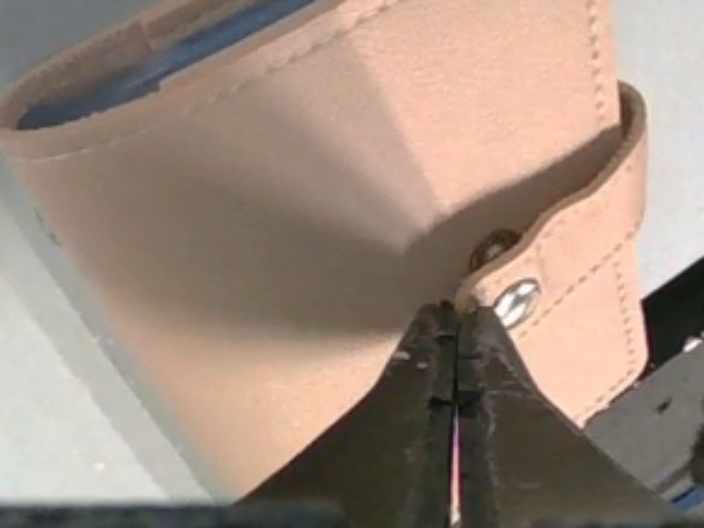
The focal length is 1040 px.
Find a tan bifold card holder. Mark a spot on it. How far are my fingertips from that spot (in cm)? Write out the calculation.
Where the fingertips would meet: pixel (459, 335), depth ≈ 14.9 cm
Tan bifold card holder: pixel (331, 150), depth ≈ 12.8 cm
Ahead = object depth - fingertip depth = 12.8 - 14.9 = -2.1 cm
Right of the fingertips ≈ -1.5 cm
Down from the fingertips ≈ -2.5 cm
Distance = sqrt(ahead^2 + right^2 + down^2) = sqrt((-2.1)^2 + (-1.5)^2 + (-2.5)^2) = 3.6 cm
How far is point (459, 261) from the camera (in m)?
0.151
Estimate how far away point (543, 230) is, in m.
0.153
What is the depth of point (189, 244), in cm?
12.4
